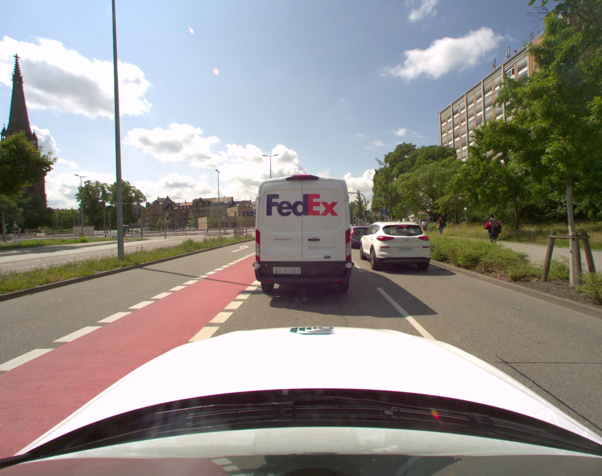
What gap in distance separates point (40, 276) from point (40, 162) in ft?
81.0

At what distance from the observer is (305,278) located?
17.3ft

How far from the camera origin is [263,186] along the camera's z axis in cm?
554

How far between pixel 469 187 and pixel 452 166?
49.6ft

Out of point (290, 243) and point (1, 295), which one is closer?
point (290, 243)

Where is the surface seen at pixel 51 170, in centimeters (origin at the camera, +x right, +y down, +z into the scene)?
(-2309, -619, 2528)

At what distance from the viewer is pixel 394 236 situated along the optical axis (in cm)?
849

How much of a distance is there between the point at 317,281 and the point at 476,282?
4.55m

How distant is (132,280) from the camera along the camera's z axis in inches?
310

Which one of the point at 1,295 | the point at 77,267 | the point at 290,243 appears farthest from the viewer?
the point at 77,267

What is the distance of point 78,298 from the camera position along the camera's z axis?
601 cm

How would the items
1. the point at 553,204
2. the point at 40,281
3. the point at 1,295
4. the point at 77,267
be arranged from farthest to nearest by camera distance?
the point at 553,204
the point at 77,267
the point at 40,281
the point at 1,295

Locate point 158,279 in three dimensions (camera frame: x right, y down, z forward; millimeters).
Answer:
(-4076, 1156, 7927)

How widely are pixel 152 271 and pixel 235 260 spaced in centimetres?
336

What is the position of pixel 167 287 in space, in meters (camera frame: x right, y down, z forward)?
(-3.34, 1.21, 6.94)

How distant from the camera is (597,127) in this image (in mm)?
4640

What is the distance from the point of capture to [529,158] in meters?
5.73

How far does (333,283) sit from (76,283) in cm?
716

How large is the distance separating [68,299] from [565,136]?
11443 mm

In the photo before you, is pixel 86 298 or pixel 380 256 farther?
pixel 380 256

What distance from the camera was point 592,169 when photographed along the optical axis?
12.9 m

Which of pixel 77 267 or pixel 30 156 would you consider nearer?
pixel 77 267

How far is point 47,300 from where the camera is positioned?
19.2ft
